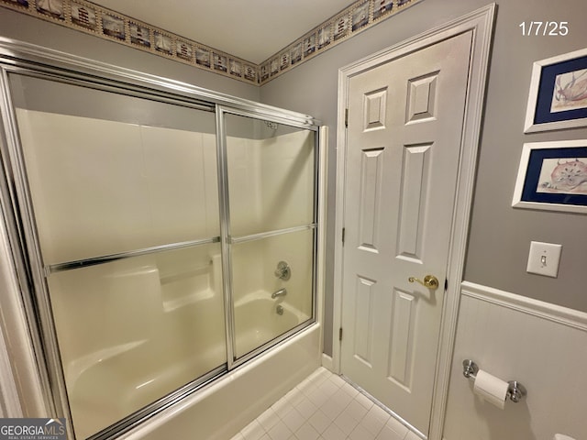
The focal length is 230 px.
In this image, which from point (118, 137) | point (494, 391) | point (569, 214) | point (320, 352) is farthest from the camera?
point (320, 352)

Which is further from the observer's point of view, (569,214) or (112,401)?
(112,401)

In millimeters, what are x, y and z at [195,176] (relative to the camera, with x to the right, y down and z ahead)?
(-756, -337, 1770)

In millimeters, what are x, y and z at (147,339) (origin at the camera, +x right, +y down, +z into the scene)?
(-1047, 856, 1635)

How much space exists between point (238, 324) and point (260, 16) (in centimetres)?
201

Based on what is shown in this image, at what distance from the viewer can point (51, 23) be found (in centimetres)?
121

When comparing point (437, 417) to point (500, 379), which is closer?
point (500, 379)

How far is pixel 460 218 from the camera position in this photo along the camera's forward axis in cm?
104

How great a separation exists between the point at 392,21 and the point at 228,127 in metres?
1.04

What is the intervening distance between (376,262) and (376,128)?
782 millimetres

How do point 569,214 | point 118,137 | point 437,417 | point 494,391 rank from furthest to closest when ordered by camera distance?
point 118,137 → point 437,417 → point 494,391 → point 569,214

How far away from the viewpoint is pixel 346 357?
1.66 m

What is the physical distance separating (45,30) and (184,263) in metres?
1.54

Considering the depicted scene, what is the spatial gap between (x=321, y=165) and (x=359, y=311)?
3.36ft

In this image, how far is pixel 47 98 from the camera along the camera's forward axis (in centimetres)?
117

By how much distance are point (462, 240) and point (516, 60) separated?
72cm

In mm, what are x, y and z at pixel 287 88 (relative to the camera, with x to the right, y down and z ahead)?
(-47, -1031, 1790)

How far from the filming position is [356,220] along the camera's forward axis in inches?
57.3

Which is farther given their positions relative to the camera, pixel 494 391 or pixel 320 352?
pixel 320 352

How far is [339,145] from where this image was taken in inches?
58.0

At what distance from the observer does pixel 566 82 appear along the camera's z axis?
79 centimetres

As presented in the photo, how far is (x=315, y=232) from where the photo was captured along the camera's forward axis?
5.72 ft

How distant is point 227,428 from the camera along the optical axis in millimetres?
1294
